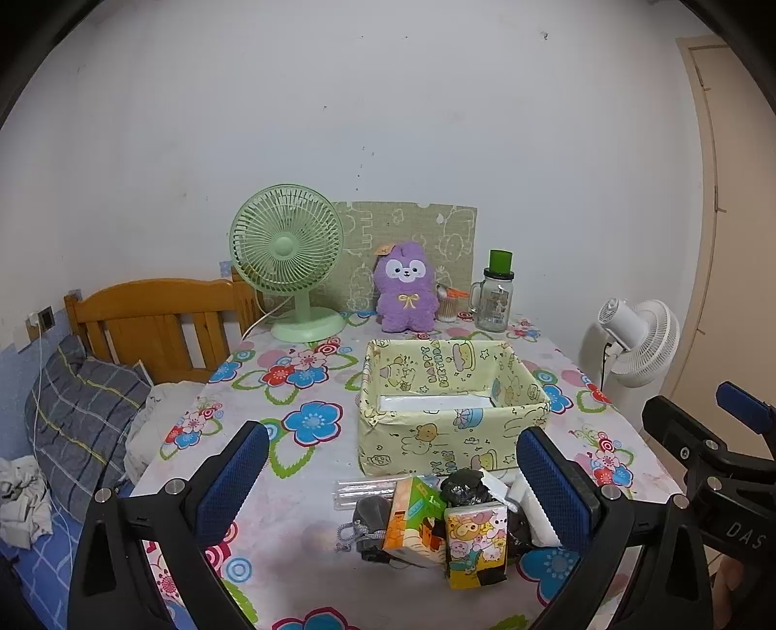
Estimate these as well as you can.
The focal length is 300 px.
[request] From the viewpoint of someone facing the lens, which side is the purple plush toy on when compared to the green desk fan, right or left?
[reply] left
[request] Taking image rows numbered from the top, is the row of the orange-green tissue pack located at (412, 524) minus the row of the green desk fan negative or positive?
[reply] positive
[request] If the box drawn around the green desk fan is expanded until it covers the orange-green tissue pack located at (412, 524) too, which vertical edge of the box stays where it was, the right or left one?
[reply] left
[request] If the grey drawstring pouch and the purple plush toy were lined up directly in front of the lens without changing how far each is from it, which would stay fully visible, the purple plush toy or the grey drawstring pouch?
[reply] the grey drawstring pouch
